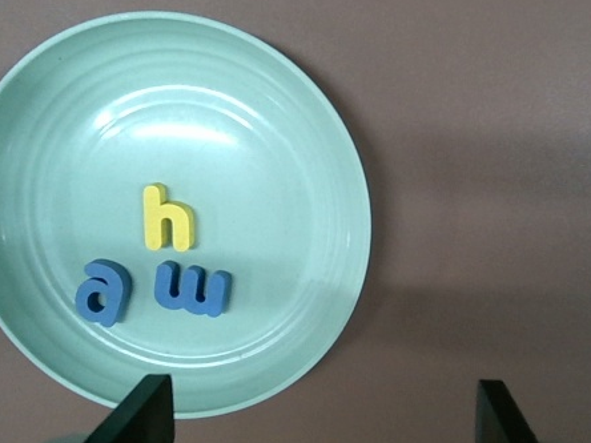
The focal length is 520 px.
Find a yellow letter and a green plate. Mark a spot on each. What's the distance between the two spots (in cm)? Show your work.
Yellow letter: at (168, 217), depth ≈ 26.1 cm
Green plate: at (301, 124), depth ≈ 25.0 cm
Difference across the image ≈ 8.2 cm
Depth difference = 26.1 - 25.0 = 1.1 cm
Total distance = √(difference across the image² + depth difference²) = √(8.2² + 1.1²) = 8.3 cm
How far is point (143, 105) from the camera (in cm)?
25.7
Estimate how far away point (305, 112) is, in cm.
24.6
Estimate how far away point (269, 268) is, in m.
0.270
